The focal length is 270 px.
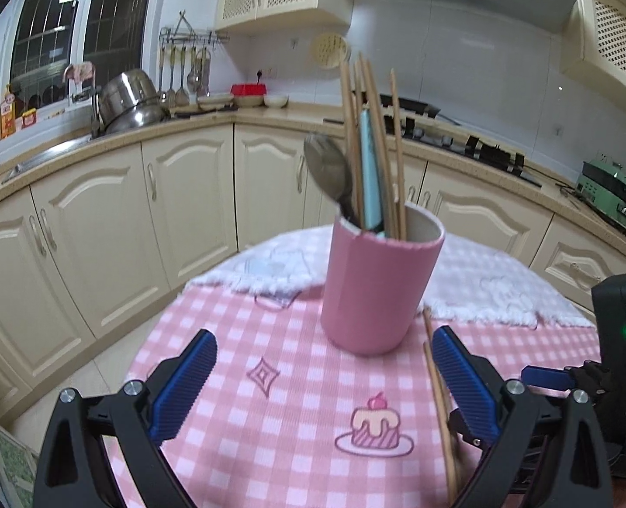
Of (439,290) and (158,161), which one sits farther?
(158,161)

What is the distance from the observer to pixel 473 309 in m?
0.257

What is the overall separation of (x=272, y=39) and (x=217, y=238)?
1.307 meters

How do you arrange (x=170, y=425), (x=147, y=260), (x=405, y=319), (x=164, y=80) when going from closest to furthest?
1. (x=170, y=425)
2. (x=405, y=319)
3. (x=147, y=260)
4. (x=164, y=80)

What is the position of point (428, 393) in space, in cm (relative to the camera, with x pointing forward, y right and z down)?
(18.0, 9.1, 11.1)

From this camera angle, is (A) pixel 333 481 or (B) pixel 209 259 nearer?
(A) pixel 333 481

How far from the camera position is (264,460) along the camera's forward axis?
132 mm

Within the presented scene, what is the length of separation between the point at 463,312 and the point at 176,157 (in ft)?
3.348

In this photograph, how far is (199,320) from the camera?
226 millimetres

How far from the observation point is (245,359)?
19.8 centimetres

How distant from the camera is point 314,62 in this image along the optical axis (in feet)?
4.110

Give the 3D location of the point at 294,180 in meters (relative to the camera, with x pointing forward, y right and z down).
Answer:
(0.992, -0.072, -0.276)

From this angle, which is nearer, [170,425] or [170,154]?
[170,425]

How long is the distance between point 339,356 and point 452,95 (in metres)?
1.276

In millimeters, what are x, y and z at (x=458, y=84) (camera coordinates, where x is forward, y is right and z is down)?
(925, 658, -784)

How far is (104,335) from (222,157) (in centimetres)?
91.6

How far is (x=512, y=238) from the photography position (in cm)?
61.6

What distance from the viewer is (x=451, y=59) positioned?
0.876 meters

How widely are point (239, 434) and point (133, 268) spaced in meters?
0.991

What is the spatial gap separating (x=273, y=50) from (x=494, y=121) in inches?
53.24

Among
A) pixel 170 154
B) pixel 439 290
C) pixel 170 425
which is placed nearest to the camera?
pixel 170 425

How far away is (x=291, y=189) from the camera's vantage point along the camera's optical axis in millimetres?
1017

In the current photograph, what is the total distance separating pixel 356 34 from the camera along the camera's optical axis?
105.0cm
